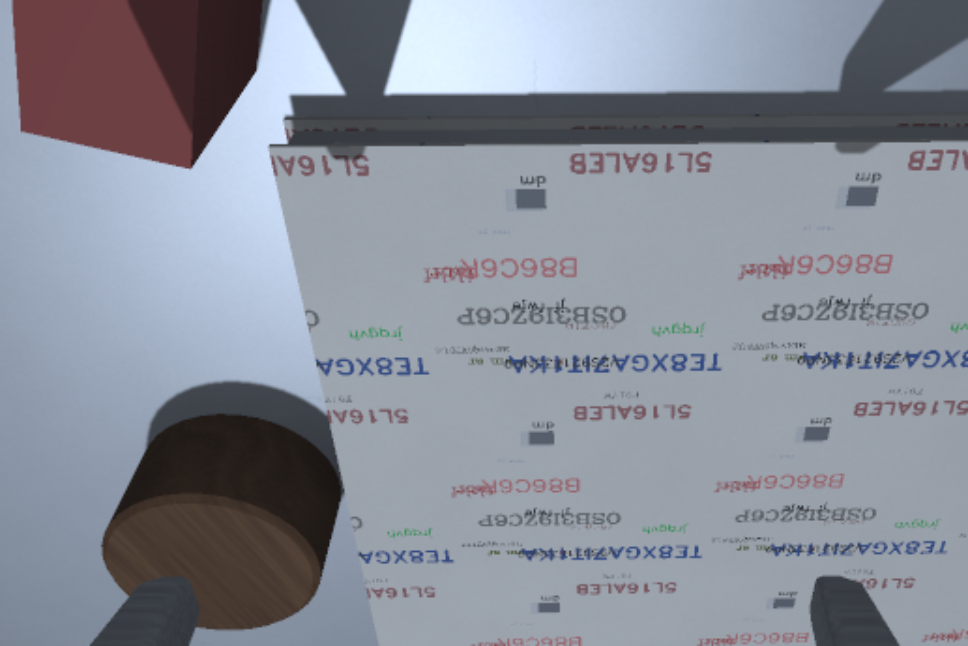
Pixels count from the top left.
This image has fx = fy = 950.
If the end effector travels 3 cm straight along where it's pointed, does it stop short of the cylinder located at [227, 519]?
yes
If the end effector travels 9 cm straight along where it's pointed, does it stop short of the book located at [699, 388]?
no
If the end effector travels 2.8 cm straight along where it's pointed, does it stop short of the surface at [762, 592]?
yes
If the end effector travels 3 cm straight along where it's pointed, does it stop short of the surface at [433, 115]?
yes
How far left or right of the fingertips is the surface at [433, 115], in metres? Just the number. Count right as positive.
-0.016
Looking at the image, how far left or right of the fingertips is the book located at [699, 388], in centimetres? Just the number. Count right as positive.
3.1
